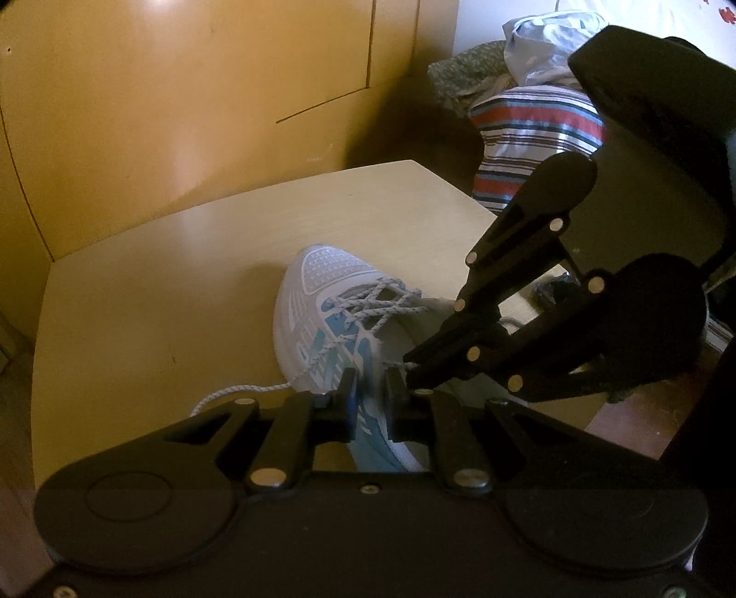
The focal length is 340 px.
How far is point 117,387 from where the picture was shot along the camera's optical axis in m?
0.247

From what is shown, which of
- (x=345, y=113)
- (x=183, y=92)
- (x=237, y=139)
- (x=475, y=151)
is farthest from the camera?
(x=475, y=151)

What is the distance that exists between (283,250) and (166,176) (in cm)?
23.5

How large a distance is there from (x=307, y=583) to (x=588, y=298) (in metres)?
0.122

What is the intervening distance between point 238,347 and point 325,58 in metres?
0.648

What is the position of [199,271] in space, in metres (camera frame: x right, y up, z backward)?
(-0.191, 0.034, -0.355)

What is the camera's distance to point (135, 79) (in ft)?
0.968

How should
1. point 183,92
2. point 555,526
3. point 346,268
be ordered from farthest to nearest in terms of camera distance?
1. point 183,92
2. point 346,268
3. point 555,526

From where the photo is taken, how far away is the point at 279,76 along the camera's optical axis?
52.2 centimetres

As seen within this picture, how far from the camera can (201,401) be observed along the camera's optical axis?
9.88 inches

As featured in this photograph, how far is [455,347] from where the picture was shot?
0.530 feet

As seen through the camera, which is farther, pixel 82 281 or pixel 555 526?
pixel 82 281

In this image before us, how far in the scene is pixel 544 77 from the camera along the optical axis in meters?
0.546

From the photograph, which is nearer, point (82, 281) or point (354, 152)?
point (82, 281)

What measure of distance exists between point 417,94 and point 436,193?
0.905 m

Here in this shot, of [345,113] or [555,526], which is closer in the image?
[555,526]

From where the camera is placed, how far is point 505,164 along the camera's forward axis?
597 mm

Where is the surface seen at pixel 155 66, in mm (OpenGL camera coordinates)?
(-281, 310, -307)

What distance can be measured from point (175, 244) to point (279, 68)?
38.4cm

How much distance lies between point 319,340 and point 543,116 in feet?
1.876

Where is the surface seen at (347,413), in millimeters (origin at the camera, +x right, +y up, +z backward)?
(-6, -33, -98)

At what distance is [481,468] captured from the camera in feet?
0.200

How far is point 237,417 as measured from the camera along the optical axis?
82mm
